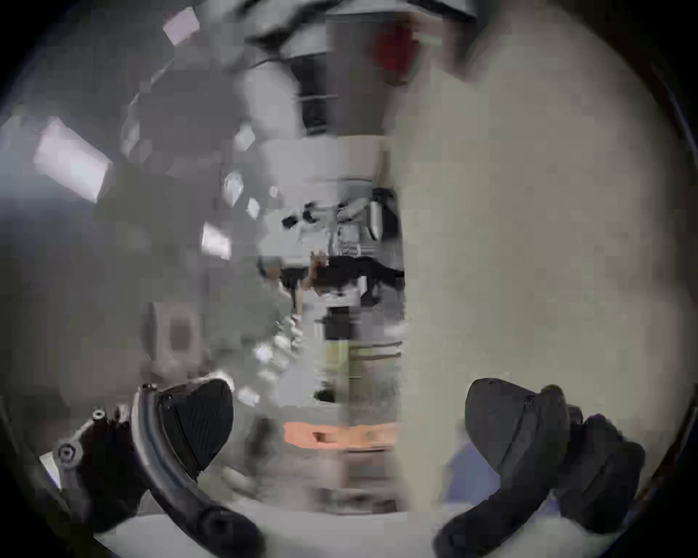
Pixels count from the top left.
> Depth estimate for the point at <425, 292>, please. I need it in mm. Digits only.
807
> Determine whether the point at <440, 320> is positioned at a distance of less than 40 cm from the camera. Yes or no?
no
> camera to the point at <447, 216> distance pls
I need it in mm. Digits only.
593
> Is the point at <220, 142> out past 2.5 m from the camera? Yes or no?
no
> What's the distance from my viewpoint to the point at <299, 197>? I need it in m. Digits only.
3.742
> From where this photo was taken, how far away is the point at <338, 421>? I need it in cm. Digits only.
602.5
